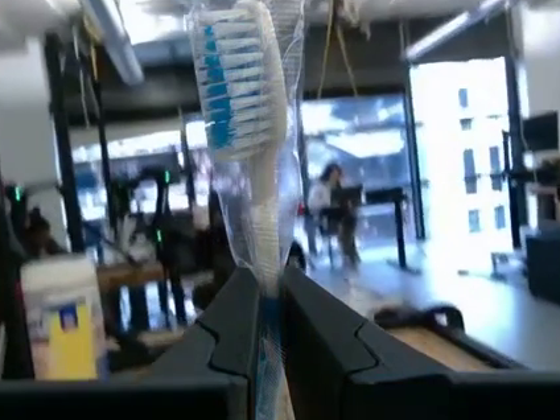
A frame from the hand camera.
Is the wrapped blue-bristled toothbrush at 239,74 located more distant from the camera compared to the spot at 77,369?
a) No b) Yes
a
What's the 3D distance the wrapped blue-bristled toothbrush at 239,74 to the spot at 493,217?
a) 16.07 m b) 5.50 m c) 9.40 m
b
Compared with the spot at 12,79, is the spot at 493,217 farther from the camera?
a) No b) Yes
b
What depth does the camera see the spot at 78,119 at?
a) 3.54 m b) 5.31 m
a
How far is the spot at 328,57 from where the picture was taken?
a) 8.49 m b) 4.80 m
b
